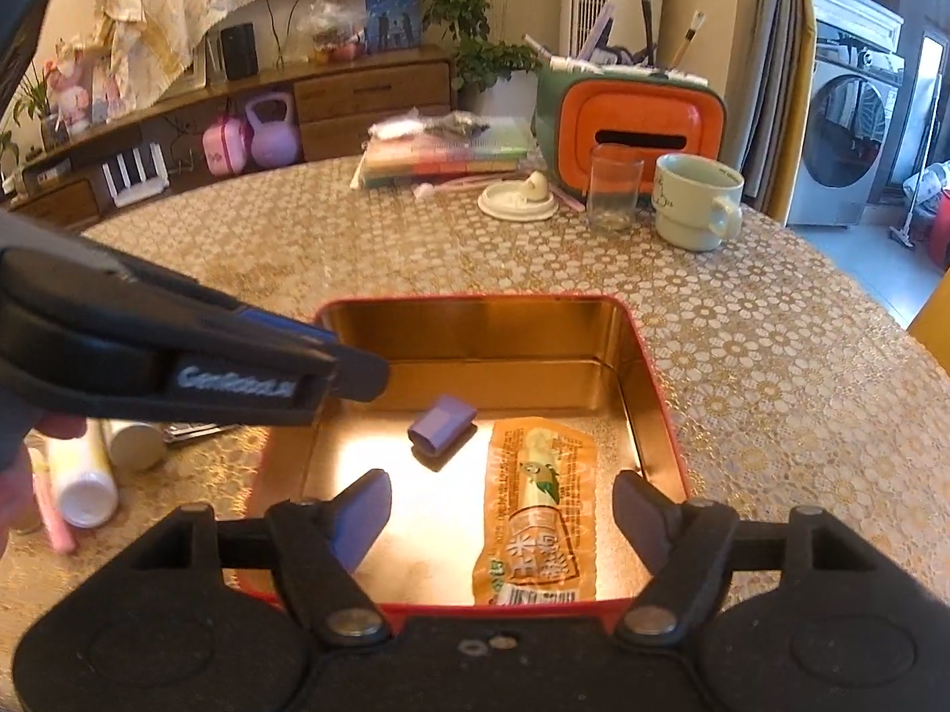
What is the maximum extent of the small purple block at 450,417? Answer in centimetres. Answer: 3.7 cm
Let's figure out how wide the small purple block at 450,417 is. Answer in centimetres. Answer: 2.3 cm
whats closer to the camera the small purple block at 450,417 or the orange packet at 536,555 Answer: The orange packet
